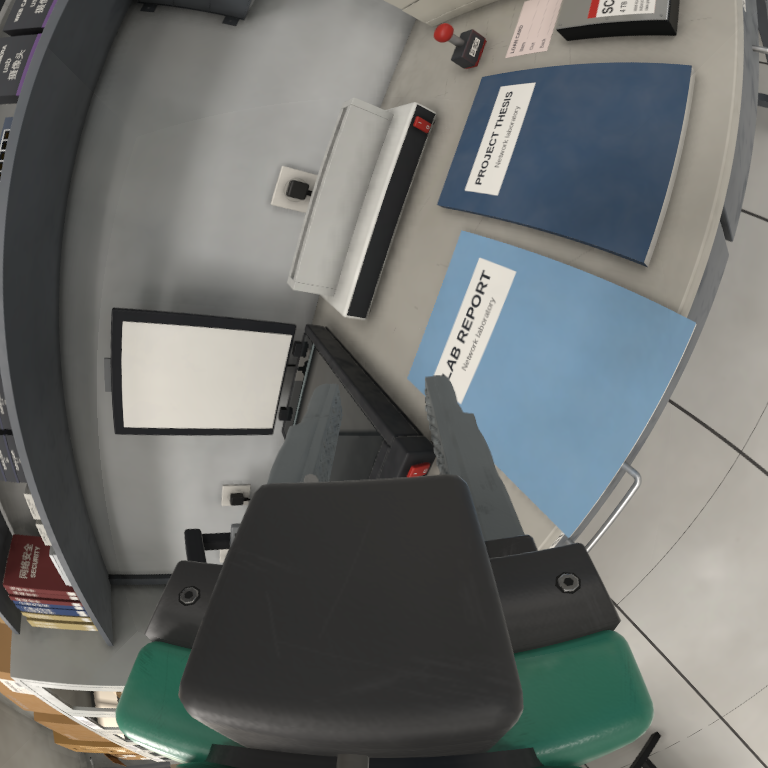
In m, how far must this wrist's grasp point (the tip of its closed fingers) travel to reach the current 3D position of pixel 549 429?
0.211

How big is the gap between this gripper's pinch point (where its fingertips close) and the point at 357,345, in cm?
47.5

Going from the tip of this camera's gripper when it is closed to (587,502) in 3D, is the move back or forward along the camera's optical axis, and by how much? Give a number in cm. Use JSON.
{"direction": "forward", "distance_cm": 10.1}

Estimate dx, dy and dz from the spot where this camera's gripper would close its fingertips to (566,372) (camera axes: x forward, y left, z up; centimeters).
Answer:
(13.0, -16.3, 1.6)

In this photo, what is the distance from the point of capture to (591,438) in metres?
0.273

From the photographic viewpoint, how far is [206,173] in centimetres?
55.7

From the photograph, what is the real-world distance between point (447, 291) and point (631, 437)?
0.278 metres

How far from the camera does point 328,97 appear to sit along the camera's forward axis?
575 millimetres

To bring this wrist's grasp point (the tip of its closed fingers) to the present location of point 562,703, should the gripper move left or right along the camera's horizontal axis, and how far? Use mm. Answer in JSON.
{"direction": "right", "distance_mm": 24}

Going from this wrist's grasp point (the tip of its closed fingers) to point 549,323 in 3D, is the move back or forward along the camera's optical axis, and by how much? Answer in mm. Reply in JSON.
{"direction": "forward", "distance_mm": 147}

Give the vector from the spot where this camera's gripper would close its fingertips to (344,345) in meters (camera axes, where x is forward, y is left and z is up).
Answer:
(0.510, 0.073, 0.078)

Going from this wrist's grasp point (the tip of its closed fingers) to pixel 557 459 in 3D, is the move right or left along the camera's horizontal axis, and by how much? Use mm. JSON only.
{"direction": "right", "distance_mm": 157}

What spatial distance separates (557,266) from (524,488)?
21.6 cm

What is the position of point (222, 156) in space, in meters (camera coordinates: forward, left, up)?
(0.554, 0.306, 0.432)

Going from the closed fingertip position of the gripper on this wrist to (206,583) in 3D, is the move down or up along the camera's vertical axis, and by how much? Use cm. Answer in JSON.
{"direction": "down", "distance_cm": 3.2}

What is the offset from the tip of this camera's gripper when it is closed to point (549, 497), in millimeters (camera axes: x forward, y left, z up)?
(134, -153, -99)

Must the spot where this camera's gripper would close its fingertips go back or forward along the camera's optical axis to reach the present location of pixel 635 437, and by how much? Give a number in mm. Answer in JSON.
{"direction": "forward", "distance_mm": 70}

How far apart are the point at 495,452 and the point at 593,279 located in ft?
0.646

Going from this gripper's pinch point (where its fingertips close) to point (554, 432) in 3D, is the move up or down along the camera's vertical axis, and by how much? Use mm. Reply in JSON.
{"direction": "down", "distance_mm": 38}

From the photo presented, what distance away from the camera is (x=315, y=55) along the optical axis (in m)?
0.511
